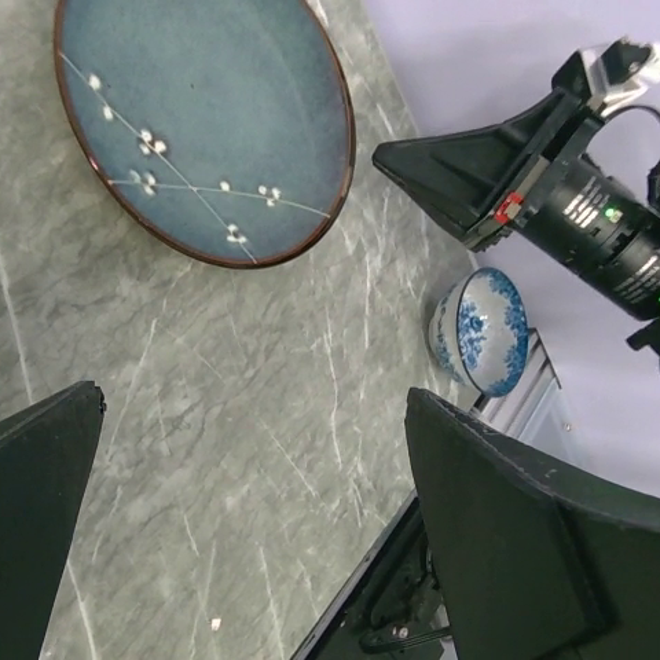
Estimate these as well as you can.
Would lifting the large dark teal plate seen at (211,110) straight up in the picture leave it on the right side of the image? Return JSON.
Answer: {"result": "no"}
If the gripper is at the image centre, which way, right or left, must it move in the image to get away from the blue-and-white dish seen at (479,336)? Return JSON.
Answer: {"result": "left"}
